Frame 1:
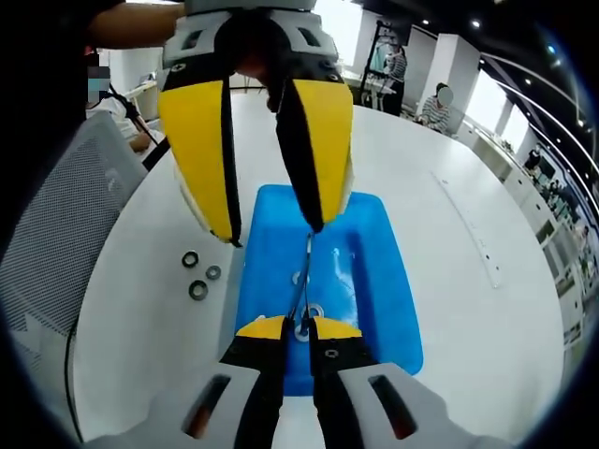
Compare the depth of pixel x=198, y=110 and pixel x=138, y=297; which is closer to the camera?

Pixel x=198, y=110.

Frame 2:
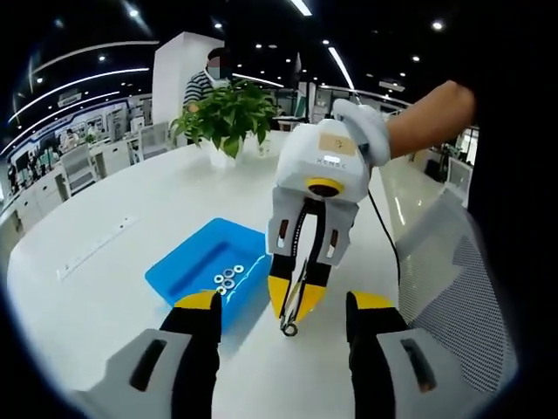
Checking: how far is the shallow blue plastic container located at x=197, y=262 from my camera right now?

Around 0.272 meters.

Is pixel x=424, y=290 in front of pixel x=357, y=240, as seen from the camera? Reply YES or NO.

YES

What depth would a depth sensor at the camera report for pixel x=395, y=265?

0.300 meters from the camera.

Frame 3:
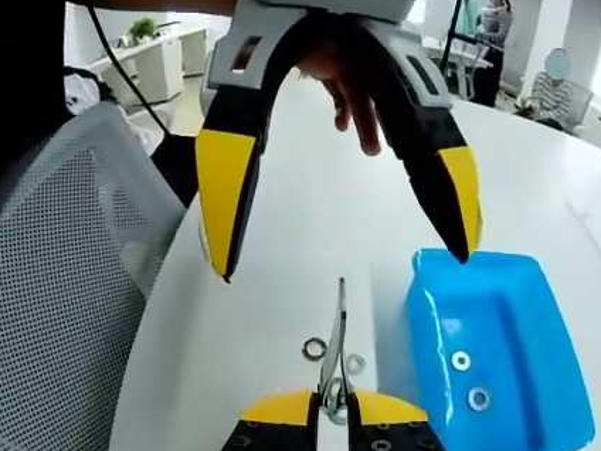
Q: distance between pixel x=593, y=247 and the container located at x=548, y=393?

Roughly 0.301 meters.

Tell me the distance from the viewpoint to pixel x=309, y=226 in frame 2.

Close to 0.401 meters.

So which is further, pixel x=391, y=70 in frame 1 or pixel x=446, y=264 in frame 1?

Looks like pixel x=391, y=70 in frame 1.

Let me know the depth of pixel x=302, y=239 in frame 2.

It's 0.362 meters away.

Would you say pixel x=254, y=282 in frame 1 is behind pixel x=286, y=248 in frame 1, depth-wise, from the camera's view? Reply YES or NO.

NO

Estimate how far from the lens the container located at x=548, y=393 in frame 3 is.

Maybe 0.143 meters.

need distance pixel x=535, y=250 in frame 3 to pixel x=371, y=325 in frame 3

Just about 0.240 meters.

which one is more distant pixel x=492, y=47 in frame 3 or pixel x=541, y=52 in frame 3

Probably pixel x=541, y=52 in frame 3.

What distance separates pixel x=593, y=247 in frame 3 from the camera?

It's 0.285 meters away.

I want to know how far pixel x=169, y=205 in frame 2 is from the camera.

Its depth is about 0.430 meters.

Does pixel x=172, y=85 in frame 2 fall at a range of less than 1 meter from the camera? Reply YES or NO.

NO

